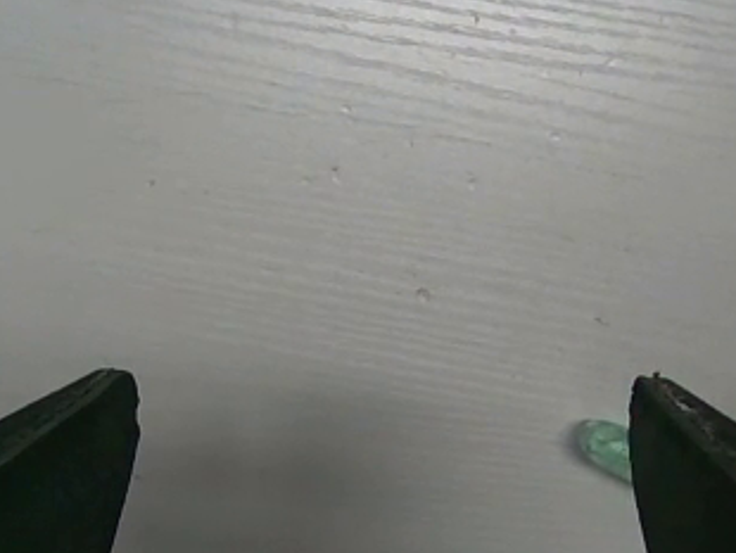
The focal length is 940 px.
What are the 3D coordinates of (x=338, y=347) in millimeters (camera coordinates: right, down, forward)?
(-8, 20, 267)

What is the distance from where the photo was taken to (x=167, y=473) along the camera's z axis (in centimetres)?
26.9

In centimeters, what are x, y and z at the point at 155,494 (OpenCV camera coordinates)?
(-6.1, 6.3, 26.9)

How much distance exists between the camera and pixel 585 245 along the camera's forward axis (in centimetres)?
26.8

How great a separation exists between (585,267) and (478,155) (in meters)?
0.045

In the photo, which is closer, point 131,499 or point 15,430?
point 15,430

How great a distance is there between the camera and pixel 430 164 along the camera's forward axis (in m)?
0.263

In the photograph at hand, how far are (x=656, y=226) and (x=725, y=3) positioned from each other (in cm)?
6.7

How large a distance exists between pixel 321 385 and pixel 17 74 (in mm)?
118

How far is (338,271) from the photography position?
265 mm

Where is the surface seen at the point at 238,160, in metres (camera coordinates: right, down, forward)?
(-0.035, -0.032, 0.260)

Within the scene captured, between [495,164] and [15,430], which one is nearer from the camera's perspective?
[15,430]

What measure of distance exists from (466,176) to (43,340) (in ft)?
0.415

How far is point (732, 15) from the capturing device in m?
0.263

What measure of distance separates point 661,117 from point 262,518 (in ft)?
0.537

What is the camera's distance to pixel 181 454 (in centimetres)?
26.8

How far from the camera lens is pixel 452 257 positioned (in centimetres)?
26.6

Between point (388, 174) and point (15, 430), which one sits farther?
point (388, 174)

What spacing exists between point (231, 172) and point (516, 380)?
0.332 ft

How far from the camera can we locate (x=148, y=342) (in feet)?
0.867

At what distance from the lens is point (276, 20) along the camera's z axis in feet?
0.840
